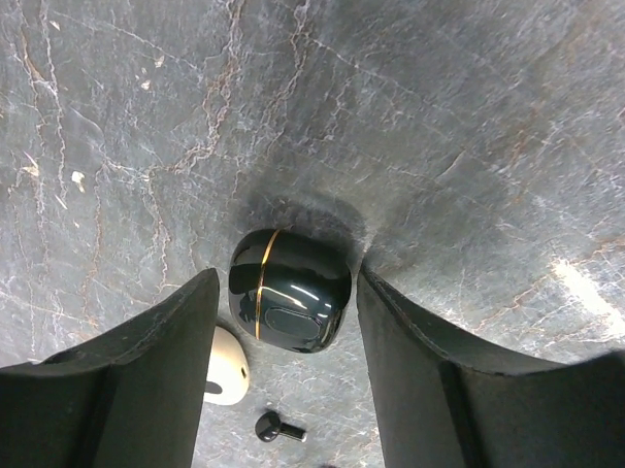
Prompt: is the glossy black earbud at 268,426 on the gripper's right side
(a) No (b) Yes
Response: a

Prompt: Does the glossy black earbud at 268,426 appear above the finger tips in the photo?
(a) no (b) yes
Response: a

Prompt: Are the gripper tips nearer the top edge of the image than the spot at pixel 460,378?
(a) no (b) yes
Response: b

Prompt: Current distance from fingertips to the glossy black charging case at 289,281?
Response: 0.7 inches.

